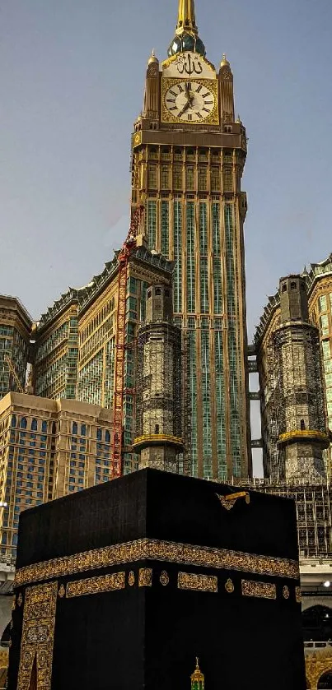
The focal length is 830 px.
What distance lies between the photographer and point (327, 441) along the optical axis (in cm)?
7925

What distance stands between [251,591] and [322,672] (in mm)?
21234

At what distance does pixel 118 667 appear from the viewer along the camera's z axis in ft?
69.4

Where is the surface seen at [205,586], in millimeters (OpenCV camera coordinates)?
(1081, 6621, 22797)

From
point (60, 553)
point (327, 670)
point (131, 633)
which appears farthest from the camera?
point (327, 670)

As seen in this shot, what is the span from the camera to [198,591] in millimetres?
22516

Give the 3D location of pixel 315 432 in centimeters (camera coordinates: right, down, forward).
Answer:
(1399, 819, 7825)

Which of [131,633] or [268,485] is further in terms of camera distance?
[268,485]

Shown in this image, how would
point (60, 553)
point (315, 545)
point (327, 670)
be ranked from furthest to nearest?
point (315, 545), point (327, 670), point (60, 553)

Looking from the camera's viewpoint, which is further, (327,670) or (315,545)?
(315,545)

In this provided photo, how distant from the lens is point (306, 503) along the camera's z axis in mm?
75000

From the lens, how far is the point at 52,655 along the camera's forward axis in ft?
80.0

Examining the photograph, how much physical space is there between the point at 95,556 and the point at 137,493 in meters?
2.81

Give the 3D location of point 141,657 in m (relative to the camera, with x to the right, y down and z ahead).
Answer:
(-0.61, 7.67, 20.44)

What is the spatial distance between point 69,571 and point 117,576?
2.86 metres

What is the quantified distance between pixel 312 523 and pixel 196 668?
183 ft

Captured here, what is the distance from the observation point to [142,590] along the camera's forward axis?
21266 mm

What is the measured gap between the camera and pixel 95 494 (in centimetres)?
2486

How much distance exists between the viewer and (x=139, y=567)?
21781mm

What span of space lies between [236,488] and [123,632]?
5.73m

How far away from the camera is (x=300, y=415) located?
7938 cm

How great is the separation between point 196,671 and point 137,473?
532cm

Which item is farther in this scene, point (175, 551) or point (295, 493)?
point (295, 493)
